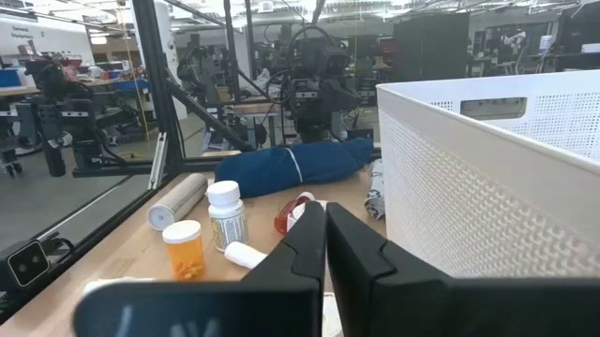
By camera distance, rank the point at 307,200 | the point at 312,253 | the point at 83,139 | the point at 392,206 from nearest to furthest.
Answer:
the point at 312,253 < the point at 392,206 < the point at 307,200 < the point at 83,139

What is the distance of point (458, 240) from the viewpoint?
0.576ft

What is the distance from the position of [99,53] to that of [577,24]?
5540 millimetres

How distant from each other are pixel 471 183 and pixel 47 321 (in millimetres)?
427

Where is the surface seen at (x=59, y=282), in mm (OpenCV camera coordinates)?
(-306, 147, 380)

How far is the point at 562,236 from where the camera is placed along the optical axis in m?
0.094

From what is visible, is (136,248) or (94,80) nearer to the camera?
(136,248)

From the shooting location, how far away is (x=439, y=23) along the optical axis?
3299 mm

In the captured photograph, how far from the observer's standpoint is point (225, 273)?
15.16 inches

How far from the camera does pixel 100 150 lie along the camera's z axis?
826 mm

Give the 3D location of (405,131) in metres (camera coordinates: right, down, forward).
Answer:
(0.091, -0.031, 0.257)

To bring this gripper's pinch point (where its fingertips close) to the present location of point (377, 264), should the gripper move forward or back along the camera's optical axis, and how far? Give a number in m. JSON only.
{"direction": "back", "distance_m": 0.047}

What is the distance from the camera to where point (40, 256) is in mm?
391

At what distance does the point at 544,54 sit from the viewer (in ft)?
11.137

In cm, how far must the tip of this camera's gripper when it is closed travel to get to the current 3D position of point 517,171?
7.4

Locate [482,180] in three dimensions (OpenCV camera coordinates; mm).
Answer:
(87, 6, 141)

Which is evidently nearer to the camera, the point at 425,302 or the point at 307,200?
the point at 425,302

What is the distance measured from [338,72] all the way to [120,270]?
51.0cm

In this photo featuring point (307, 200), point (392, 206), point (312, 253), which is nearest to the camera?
point (312, 253)

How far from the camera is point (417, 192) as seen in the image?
246 mm

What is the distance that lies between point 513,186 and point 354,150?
547 millimetres

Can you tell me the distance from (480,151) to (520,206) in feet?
0.107

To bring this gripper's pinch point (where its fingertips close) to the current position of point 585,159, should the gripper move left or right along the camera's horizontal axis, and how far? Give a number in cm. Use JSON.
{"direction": "right", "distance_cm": 7.0}

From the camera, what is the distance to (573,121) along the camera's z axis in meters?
0.362

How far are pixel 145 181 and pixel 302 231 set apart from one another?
84.2 centimetres

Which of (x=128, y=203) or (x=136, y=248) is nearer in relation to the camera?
(x=136, y=248)

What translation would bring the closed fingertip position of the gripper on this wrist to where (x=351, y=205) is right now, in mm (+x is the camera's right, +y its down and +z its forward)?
(85, 50, 441)
